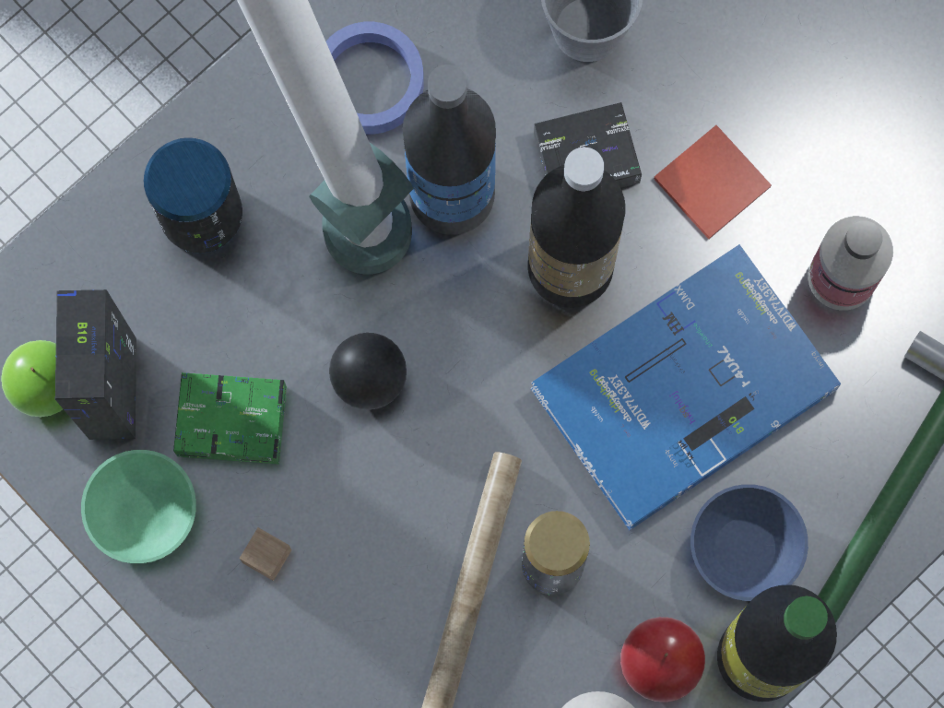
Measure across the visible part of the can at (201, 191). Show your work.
Actual size: about 7.1 cm
Endpoints: (155, 213), (232, 177)
Size in pixels = sqrt((232 - 155)^2 + (213 - 177)^2) = 85 px
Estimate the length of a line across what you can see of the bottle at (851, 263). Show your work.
Actual size: about 5.9 cm
Endpoints: (818, 247), (882, 279)
Size in pixels = sqrt((882 - 818)^2 + (279 - 247)^2) = 72 px
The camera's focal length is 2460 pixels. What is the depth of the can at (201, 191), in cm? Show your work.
Depth = focal length * actual size / size in pixels = 2460 * 7.1 / 85 = 205.5 cm
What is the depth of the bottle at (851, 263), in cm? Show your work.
Depth = focal length * actual size / size in pixels = 2460 * 5.9 / 72 = 201.6 cm
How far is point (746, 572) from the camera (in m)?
2.102
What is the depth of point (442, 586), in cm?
210.5
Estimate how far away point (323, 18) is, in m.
2.218
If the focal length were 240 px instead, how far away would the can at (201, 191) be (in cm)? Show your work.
Depth = focal length * actual size / size in pixels = 240 * 7.1 / 85 = 20.0 cm
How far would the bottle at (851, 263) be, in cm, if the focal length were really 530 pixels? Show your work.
Depth = focal length * actual size / size in pixels = 530 * 5.9 / 72 = 43.4 cm
